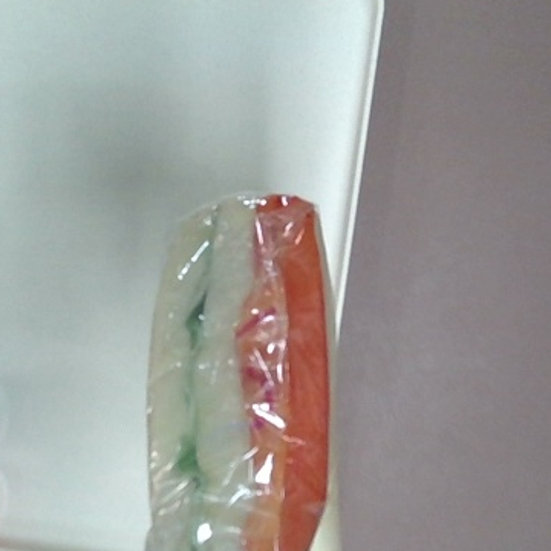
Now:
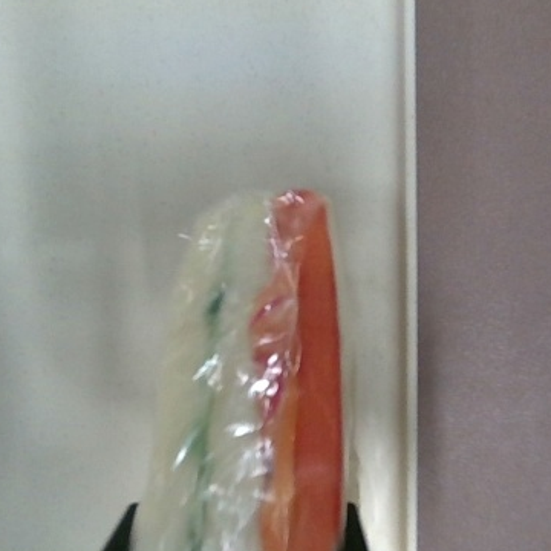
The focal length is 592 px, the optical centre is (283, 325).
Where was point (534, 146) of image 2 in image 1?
[428, 172]
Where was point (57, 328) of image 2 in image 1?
[133, 240]
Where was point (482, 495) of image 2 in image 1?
[373, 366]
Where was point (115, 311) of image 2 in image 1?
[171, 234]
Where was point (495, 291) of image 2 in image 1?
[395, 251]
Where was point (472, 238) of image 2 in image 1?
[387, 219]
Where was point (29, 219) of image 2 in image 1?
[123, 170]
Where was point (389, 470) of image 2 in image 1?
hidden
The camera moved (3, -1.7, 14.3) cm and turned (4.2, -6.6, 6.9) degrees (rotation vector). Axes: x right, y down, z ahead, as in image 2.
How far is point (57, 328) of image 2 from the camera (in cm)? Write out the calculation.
In image 1: (133, 240)
Lens distortion: small
Corrected for the turn = (133, 240) rotated by (-4.2, 6.6, -6.9) degrees = (198, 299)
Disparity in x = 198 - 57 = 141 px
Pixels from centre = 198 - 283 = -85 px
Depth = (focal length × move right - pixels from centre × move ahead) / disparity = (592 × 3 - (-85) × 14.3) / 141 = (1776 - (-1215.5)) / 141 = 2991.5 / 141 = 21.2 cm
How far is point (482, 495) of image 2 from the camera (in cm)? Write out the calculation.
In image 1: (373, 366)
Lens distortion: small
Corrected for the turn = (373, 366) rotated by (-4.2, 6.6, -6.9) degrees = (452, 396)
Disparity in y = 396 - 495 = -99 px
Pixels from centre = 396 - 325 = 71 px
Depth = (focal length × move down - pixels from centre × move ahead) / disparity = (592 × (-1.7) - 71 × 14.3) / (-99) = (-1006.4 - 1015.3) / (-99) = -2021.7 / (-99) = 20.4 cm
